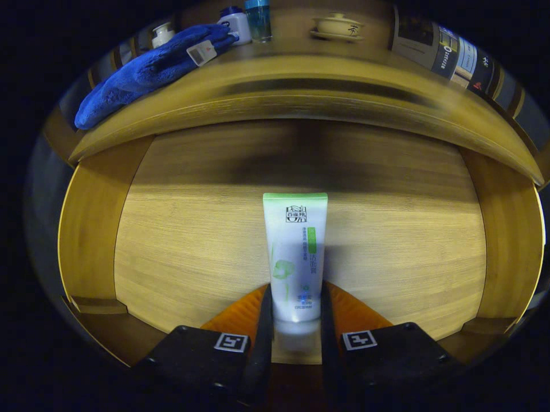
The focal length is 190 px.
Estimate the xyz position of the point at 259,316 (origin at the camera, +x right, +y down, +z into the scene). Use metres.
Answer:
(-0.012, 0.076, 0.095)

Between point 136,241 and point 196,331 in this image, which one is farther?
point 136,241

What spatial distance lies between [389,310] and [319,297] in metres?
0.09

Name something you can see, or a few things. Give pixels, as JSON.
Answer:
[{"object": "saucer", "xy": [336, 36]}, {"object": "small white jar", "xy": [161, 35]}, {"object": "blue cloth", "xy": [153, 68]}, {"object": "open drawer", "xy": [400, 246]}, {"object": "white bottle", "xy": [238, 26]}]

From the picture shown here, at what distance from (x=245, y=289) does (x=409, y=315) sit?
6.75 inches

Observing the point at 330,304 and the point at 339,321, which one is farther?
the point at 330,304

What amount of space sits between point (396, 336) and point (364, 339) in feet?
0.05

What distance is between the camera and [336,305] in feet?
0.33

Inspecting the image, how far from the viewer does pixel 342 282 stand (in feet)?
0.48

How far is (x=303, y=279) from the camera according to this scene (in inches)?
4.44

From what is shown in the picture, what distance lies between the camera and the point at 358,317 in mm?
82

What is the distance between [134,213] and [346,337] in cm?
26.9

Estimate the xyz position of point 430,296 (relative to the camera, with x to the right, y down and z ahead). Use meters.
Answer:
(0.161, 0.110, 0.123)

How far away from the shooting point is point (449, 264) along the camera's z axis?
0.13m

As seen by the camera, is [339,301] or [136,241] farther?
[136,241]

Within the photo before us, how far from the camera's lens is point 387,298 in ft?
0.44

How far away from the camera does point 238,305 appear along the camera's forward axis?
10.8cm

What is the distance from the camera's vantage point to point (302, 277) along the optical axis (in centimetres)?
11.3
